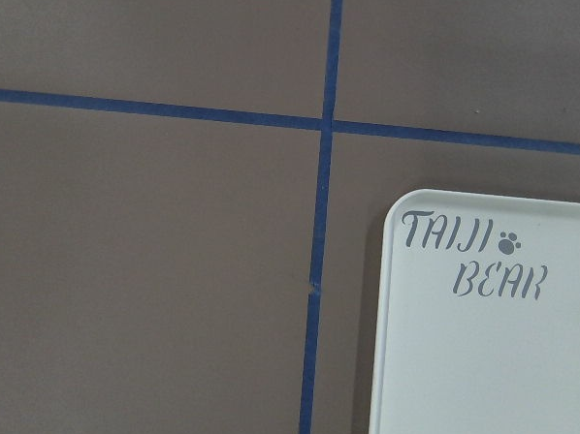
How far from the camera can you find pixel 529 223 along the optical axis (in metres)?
0.385

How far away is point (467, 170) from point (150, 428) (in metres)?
0.336

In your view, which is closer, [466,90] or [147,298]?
[147,298]

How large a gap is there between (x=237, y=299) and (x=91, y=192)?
146 mm

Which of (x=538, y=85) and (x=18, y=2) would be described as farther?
(x=538, y=85)

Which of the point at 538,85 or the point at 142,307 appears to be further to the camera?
the point at 538,85

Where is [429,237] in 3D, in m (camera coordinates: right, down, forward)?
(0.116, 0.017, 0.378)

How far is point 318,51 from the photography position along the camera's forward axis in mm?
377

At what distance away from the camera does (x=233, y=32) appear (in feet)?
1.221

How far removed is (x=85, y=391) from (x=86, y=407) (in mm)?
12

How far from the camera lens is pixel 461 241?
38.0cm

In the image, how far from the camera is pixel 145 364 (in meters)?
0.360

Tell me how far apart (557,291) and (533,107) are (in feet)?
0.522

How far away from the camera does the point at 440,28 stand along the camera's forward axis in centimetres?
38.6

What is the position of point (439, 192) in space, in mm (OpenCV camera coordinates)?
(123, -20, 372)

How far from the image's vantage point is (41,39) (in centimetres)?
36.0

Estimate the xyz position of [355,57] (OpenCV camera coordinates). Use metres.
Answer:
(0.055, -0.134, 0.379)

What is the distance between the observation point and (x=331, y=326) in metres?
0.372

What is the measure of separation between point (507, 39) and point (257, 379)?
14.08 inches

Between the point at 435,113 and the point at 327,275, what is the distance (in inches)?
6.47

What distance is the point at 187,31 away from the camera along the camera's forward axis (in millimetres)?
369
